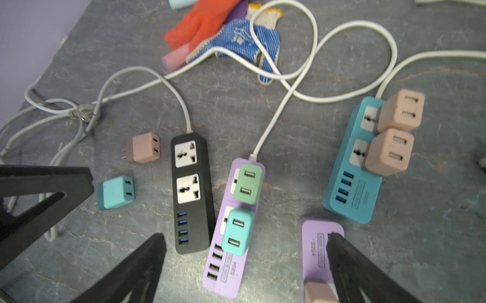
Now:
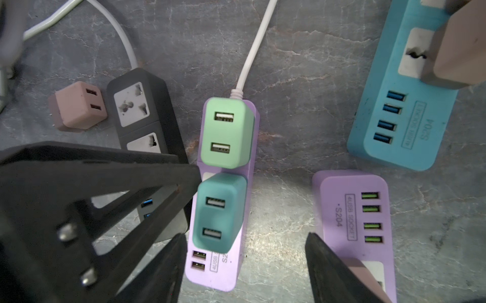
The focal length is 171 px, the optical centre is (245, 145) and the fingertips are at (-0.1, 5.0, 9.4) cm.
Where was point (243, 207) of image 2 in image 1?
[251, 232]
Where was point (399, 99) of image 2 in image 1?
[350, 177]
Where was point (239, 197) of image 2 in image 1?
[251, 223]
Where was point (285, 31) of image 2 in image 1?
[287, 123]
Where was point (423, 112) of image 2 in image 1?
[363, 187]
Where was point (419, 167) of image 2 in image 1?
[362, 221]
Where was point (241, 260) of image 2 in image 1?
[243, 277]
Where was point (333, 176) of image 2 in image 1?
[310, 220]
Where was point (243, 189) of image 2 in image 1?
[254, 219]
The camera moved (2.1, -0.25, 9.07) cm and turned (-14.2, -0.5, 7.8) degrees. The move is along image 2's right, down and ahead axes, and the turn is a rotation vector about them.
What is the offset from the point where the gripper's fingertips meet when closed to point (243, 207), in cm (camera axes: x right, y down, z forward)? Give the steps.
Same point in image 1: (251, 232)
Lens distortion: small, but non-square pixels can throw off triangulation
Estimated depth ~ 13.3 cm
Right of the camera ~ -0.1 cm
Down from the camera ~ 4.5 cm
Offset = (right, down, depth) - fingertips = (-0.1, 4.5, 13.3) - (-0.1, 5.0, 9.4) = (0.0, -0.5, 3.9) cm
Between the fingers? no
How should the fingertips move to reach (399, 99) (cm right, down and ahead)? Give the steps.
Same point in image 1: (350, 177)
Lens distortion: small
Without the rotation = (350, 177) rotated by (14.2, 0.5, -7.8) degrees = (352, 120)
Disparity in x = 352 - 399 = -47 px
Pixels from centre = 352 - 245 = 107 px
Depth = (focal length * move right - pixels from centre * move ahead) / disparity = (171 * 2.1 - 107 * 9.07) / (-47) = (359.1 - 970.49) / (-47) = -611.39 / (-47) = 13.0 cm
Right of the camera ~ 11.7 cm
Down from the camera ~ -3.3 cm
Offset = (right, down, depth) - fingertips = (11.7, -3.3, 13.0) - (-0.1, 5.0, 9.4) = (11.8, -8.3, 3.6) cm
Between the fingers? no
